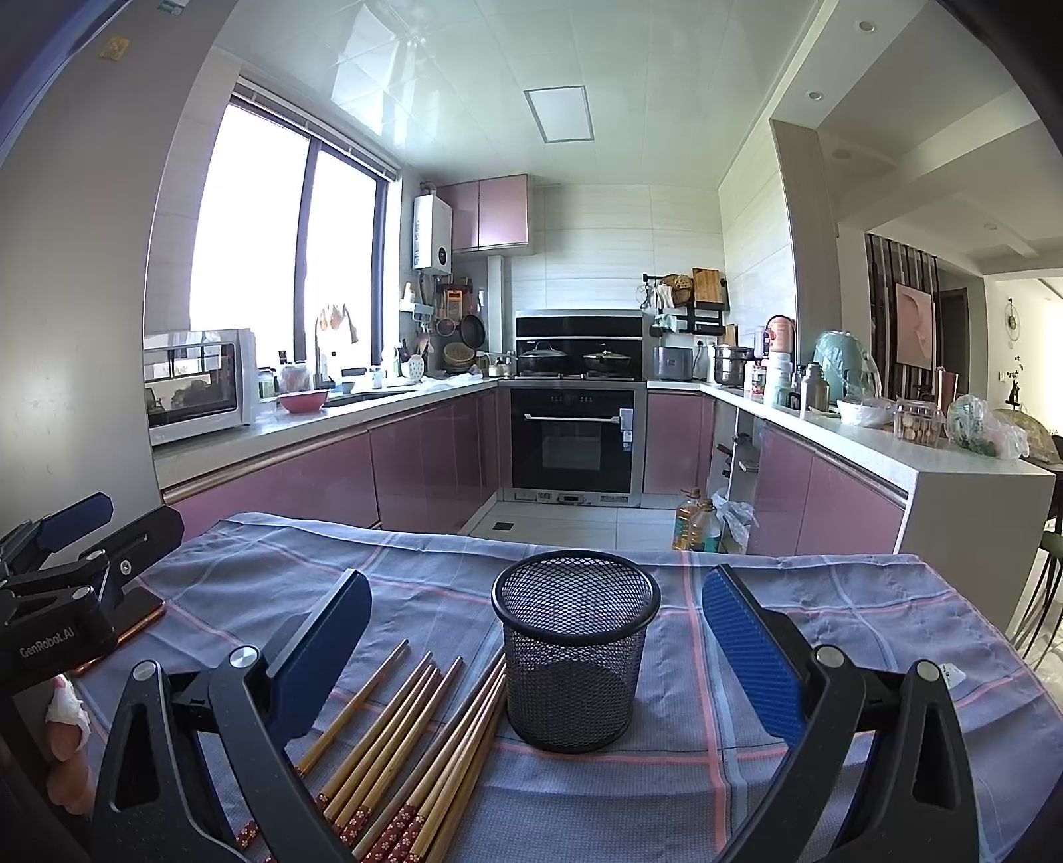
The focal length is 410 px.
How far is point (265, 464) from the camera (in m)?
0.757
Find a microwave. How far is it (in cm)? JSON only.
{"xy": [200, 376], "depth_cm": 70.0}
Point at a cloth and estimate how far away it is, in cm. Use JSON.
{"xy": [695, 759], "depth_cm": 17.3}
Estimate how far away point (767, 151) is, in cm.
134.7
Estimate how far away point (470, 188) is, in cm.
246.1
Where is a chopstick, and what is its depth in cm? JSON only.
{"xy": [333, 729], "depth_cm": 19.4}
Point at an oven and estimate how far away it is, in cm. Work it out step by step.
Pixel: (577, 435)
Opposite edges: (503, 439), (643, 444)
Size in pixels = √((643 - 503)² + (444 - 439)²) = 140 px
Actual size ≈ 87.0 cm
Distance from the camera = focal length × actual size / size in pixels = 410 × 87.0 / 140 = 254.8 cm
